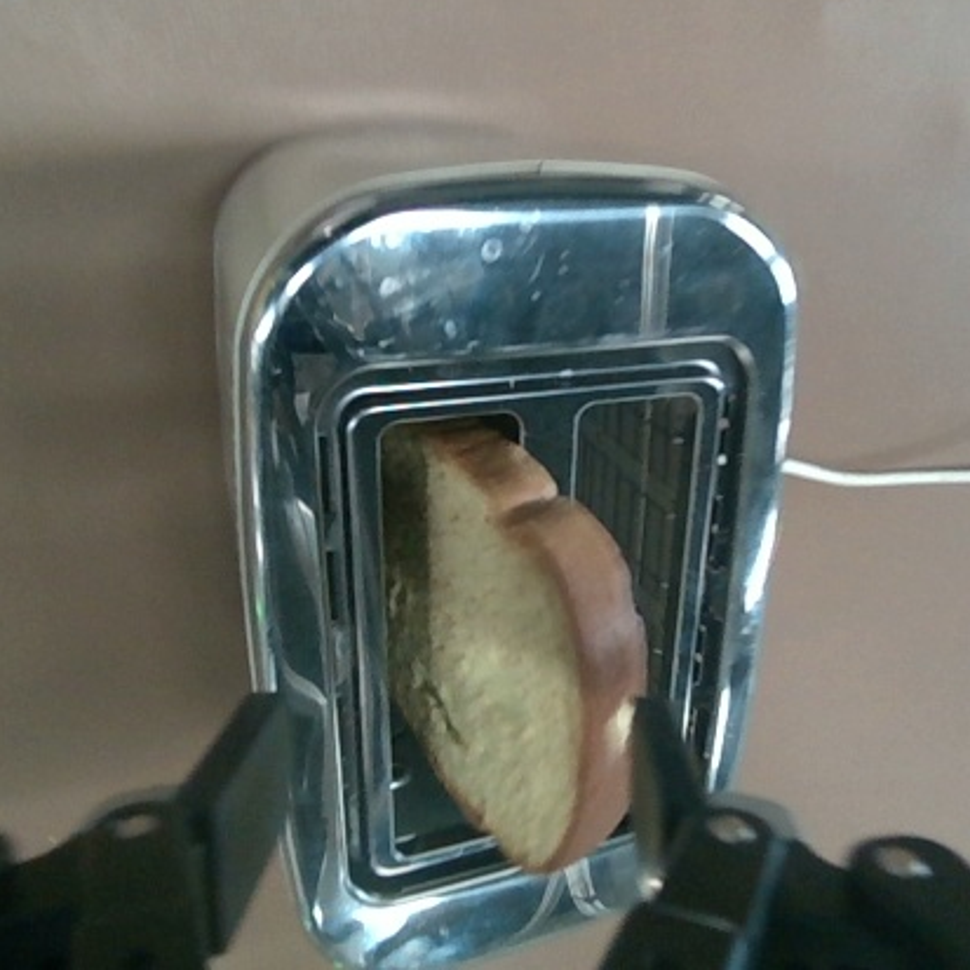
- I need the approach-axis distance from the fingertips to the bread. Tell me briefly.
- It's 4.8 centimeters.
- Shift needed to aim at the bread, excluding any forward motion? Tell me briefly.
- 0.8 centimeters to the right and 0.3 centimeters up.
